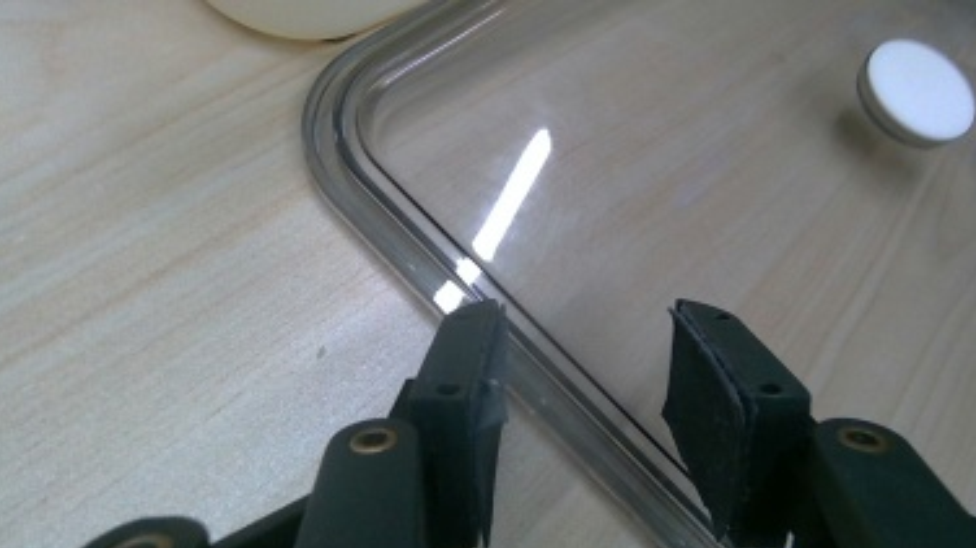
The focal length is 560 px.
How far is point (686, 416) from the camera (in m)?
0.086
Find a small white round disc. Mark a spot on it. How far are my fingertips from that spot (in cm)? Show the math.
Where the fingertips would meet: at (583, 344), depth ≈ 11.2 cm
Small white round disc: at (912, 84), depth ≈ 16.9 cm
Ahead = object depth - fingertip depth = 16.9 - 11.2 = 5.7 cm
Right of the fingertips ≈ 10.5 cm
Down from the fingertips ≈ -7.5 cm
Total distance = √(ahead² + right² + down²) = √(5.7² + 10.5² + (-7.5)²) = 14.1 cm
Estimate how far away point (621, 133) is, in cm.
15.3
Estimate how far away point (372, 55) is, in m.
0.139
